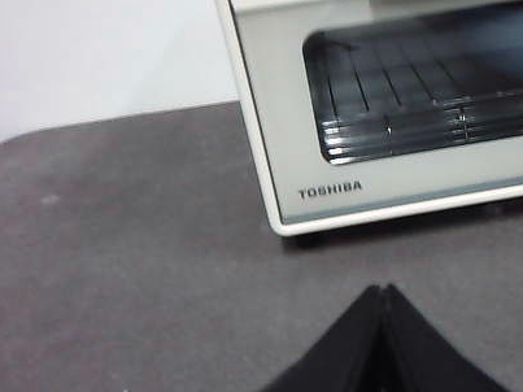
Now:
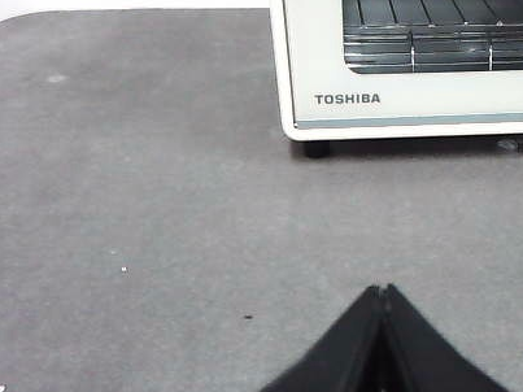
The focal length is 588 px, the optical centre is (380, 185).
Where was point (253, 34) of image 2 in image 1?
[238, 128]
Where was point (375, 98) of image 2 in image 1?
[357, 185]
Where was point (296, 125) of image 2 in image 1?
[283, 221]
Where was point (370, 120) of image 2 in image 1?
[355, 206]
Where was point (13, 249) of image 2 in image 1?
[17, 386]
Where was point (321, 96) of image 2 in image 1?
[304, 191]
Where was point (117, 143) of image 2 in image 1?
[112, 259]
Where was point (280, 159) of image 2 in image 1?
[273, 254]
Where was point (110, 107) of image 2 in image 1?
[104, 222]
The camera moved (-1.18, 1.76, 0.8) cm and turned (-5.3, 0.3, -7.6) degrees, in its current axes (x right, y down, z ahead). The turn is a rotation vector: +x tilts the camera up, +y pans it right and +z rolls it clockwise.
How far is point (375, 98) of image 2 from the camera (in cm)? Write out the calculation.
Same point in image 1: (357, 185)
Lens distortion: small
Corrected for the turn = (357, 185) rotated by (5.3, -0.3, 7.6) degrees = (358, 127)
Shift in y = 127 - 98 = 29 px
Pixels from centre = 127 - 185 = -58 px
Depth = (focal length * move down - pixels from centre * move ahead) / shift = (588 * 1.76 - (-58) * 0.8) / 29 = (1034.88 - (-46.4)) / 29 = 1081.28 / 29 = 37.3 cm
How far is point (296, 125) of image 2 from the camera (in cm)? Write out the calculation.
Same point in image 1: (283, 221)
Lens distortion: small
Corrected for the turn = (283, 221) rotated by (5.3, -0.3, 7.6) degrees = (280, 153)
Shift in y = 153 - 125 = 28 px
Pixels from centre = 153 - 185 = -32 px
Depth = (focal length * move down - pixels from centre * move ahead) / shift = (588 * 1.76 - (-32) * 0.8) / 28 = (1034.88 - (-25.6)) / 28 = 1060.48 / 28 = 37.9 cm
